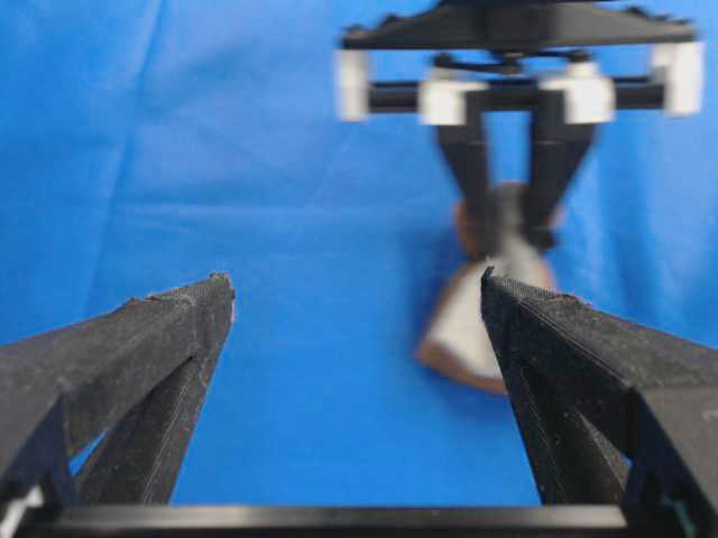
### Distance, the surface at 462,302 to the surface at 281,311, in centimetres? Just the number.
9.3

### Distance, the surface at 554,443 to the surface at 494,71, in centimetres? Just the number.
18.7

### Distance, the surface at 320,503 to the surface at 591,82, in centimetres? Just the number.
21.5

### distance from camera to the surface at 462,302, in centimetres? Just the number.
33.0

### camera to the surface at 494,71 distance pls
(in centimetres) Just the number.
27.9

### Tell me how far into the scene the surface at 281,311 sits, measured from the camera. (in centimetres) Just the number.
36.3

